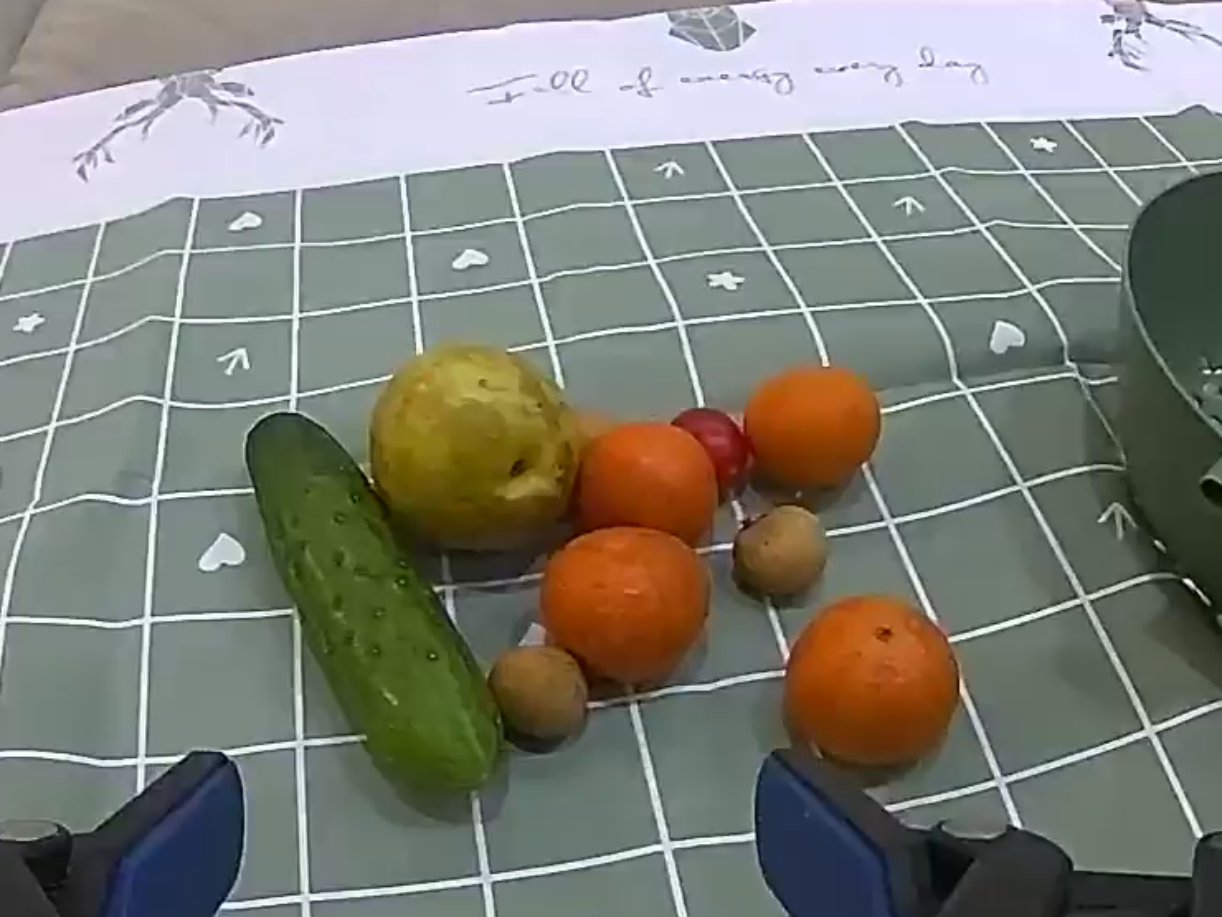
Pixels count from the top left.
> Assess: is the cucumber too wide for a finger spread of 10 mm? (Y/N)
Y
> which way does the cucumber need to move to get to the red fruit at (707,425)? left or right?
right
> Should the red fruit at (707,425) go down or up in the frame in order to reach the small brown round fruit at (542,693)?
down
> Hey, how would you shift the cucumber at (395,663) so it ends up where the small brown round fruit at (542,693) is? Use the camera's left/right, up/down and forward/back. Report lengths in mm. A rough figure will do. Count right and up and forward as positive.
38, -9, 8
